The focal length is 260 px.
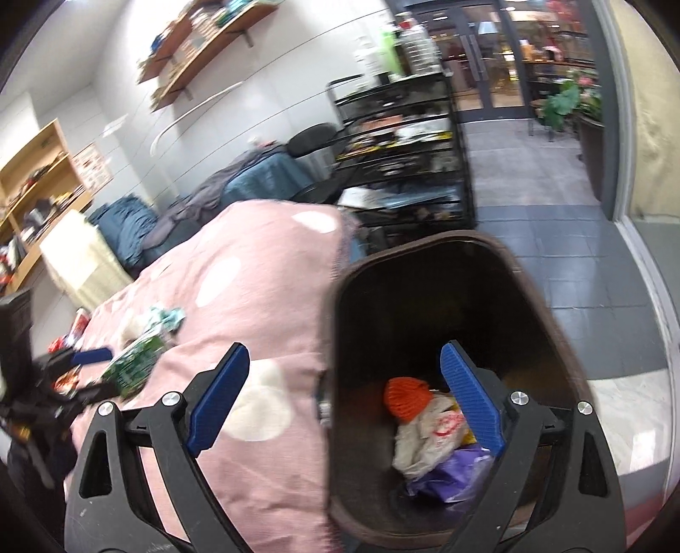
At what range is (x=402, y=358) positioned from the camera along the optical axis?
424 mm

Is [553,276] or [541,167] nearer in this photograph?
[553,276]

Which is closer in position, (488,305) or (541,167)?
(488,305)

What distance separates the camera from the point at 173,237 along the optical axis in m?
1.162

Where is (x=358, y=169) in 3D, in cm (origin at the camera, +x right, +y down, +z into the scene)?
(3.4, -27.6, 64.5)

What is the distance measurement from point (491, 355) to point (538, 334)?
175mm

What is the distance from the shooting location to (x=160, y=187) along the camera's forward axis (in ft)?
7.109

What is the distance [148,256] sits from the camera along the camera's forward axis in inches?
58.93

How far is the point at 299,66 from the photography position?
0.989 meters

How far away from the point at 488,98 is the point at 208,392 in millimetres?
4404

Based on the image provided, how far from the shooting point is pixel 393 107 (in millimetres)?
619

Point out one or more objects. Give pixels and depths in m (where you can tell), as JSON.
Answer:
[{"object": "dark brown trash bin", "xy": [463, 289], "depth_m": 0.319}, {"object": "carton", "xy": [136, 366], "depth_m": 0.224}, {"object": "orange foam net", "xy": [406, 398]}, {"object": "white bag", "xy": [425, 443], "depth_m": 0.305}]

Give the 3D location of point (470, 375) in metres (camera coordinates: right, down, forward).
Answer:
(0.046, 0.037, 0.082)

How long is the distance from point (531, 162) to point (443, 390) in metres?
2.310

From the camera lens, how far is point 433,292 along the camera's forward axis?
0.334 metres

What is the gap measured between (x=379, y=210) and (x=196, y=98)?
5.317 feet

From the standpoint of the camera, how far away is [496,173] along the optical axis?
5.881 ft

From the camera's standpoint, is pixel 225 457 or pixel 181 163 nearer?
pixel 225 457
